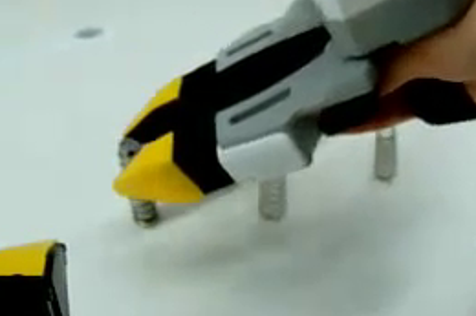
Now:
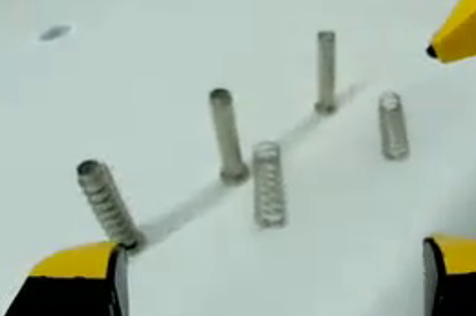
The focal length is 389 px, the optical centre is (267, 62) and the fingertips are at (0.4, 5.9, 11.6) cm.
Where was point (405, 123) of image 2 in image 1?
[397, 150]
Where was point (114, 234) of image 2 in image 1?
[133, 208]
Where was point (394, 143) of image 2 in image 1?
[385, 166]
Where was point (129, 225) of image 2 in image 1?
[148, 203]
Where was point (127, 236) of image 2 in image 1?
[145, 211]
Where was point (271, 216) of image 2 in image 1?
[273, 211]
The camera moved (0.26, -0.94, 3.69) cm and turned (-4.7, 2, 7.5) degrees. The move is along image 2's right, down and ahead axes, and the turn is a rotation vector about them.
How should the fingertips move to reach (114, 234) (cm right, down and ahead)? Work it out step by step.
Match in image 1: (133, 208)
Lens distortion: too large to triangulate
Depth by eye ≈ 16.5 cm
Right of the camera ≈ -7.4 cm
Down from the camera ≈ 8.4 cm
From the fingertips = (right, down, depth) - fingertips = (-7.4, 8.4, 16.5) - (0.4, 5.9, 11.6) = (-7.8, 2.5, 4.9) cm
Between the fingers? no
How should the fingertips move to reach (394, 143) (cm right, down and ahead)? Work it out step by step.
Match in image 1: (385, 166)
Lens distortion: small
Without the rotation = (385, 166) rotated by (4.7, -2, -7.5) degrees = (379, 117)
Parallax in y = 117 - 143 = -26 px
Pixels from centre = 117 - 62 = 55 px
Depth = (focal length × move down - pixels from centre × move ahead) / parallax = (389 × (-0.94) - 55 × 3.69) / (-26) = (-365.66 - 202.95) / (-26) = -568.61 / (-26) = 21.9 cm
Right of the camera ≈ 7.5 cm
Down from the camera ≈ 4.8 cm
From the fingertips = (right, down, depth) - fingertips = (7.5, 4.8, 21.9) - (0.4, 5.9, 11.6) = (7.1, -1.1, 10.3) cm
Between the fingers? no
